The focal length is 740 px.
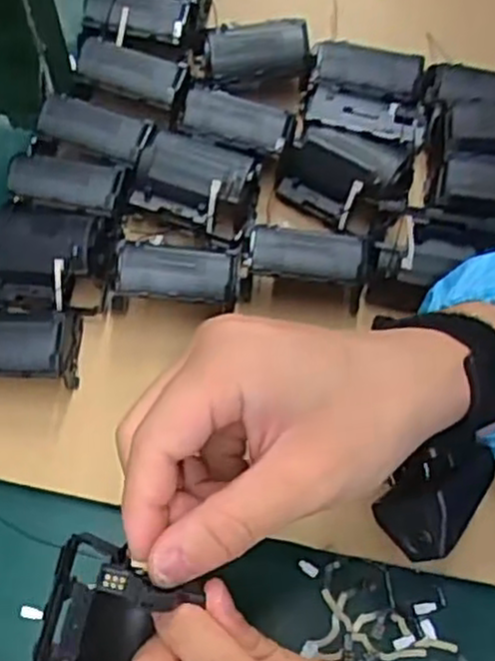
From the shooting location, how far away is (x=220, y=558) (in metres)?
0.250

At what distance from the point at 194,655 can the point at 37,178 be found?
290 mm

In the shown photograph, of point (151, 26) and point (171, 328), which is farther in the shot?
point (151, 26)

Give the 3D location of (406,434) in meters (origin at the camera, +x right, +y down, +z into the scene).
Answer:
(0.058, 0.039, 0.271)

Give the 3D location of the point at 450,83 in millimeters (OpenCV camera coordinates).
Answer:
(117, -140, 468)

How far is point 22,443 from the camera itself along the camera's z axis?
39.1 cm

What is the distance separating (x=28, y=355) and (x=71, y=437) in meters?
0.051

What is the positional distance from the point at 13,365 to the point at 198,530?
0.174 metres

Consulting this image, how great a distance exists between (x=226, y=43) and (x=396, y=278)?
0.587 feet

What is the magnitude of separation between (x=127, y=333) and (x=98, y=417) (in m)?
0.053

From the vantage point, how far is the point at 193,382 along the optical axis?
0.254 m

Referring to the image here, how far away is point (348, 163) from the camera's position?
0.442 meters

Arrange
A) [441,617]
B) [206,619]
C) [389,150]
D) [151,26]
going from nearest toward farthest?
[206,619] < [441,617] < [389,150] < [151,26]

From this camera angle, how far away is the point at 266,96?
50.0 centimetres

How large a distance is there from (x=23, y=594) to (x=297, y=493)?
0.624 ft

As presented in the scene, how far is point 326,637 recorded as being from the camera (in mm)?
357

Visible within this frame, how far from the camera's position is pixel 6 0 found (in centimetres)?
42.8

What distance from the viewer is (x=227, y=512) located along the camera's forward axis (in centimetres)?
24.9

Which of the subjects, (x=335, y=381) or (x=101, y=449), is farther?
(x=101, y=449)

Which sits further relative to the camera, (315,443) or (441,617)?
(441,617)

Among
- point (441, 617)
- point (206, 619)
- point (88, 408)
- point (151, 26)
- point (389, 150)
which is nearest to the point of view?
point (206, 619)

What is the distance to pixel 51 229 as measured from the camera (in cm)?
41.5

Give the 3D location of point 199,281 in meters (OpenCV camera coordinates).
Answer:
(-0.027, -0.025, 0.407)
